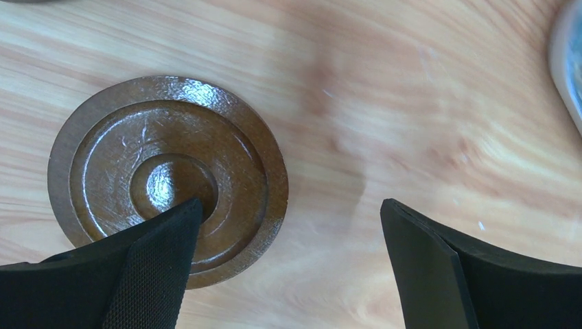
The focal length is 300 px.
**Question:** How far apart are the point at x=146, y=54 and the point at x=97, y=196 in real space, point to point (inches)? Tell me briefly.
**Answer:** Roughly 3 in.

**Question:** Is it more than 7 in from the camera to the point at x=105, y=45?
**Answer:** No

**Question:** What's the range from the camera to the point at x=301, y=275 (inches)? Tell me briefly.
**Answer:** The depth is 7 in.

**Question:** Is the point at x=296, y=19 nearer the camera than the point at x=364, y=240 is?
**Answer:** Yes

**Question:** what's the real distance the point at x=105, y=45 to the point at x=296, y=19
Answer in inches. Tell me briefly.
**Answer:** My estimate is 3 in.

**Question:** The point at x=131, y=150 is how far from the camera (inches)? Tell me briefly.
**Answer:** Maybe 5 in.

